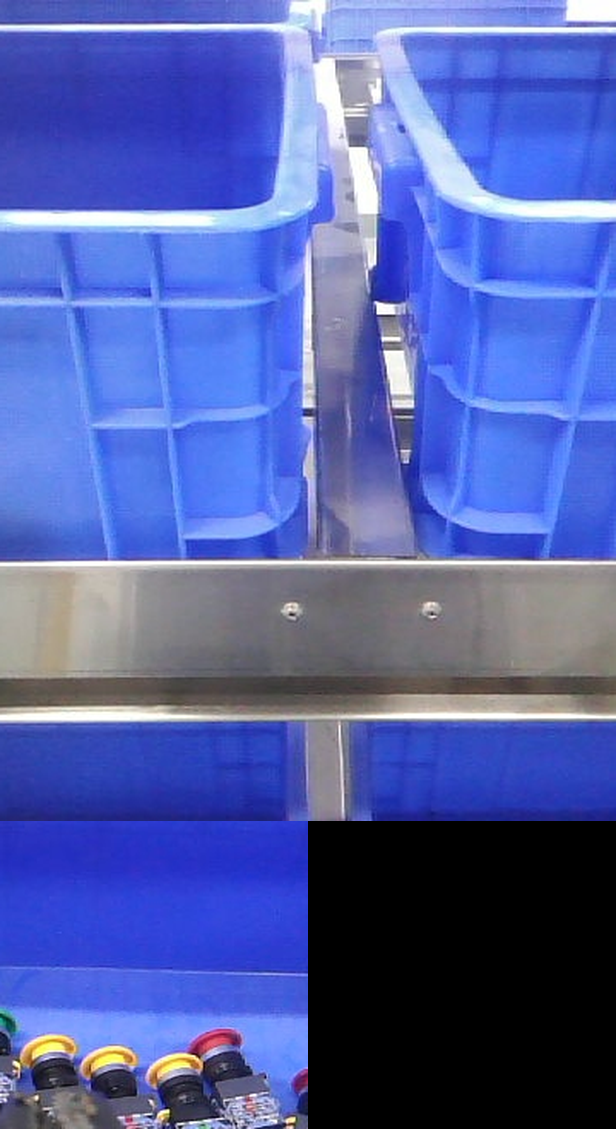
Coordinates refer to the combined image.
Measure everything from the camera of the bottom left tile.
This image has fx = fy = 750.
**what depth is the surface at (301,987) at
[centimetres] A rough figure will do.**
Its depth is about 61 centimetres.

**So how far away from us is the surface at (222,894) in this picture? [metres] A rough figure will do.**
0.56 metres from the camera.

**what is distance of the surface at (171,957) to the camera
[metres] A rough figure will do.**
The surface at (171,957) sits about 0.59 metres away.

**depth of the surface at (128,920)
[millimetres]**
Maybe 565 millimetres.

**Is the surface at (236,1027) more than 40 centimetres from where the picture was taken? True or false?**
true

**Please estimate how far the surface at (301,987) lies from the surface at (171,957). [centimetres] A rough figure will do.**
That's roughly 10 centimetres.

